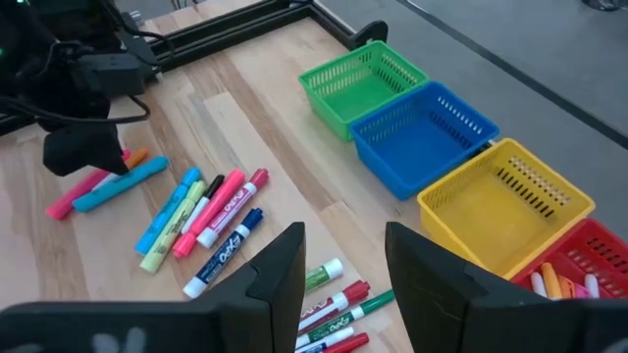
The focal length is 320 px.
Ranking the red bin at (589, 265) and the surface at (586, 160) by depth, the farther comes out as the surface at (586, 160).
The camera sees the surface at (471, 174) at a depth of 38.1 centimeters.
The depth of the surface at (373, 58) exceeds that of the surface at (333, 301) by 17.9 centimeters.
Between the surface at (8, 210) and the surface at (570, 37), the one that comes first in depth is the surface at (8, 210).
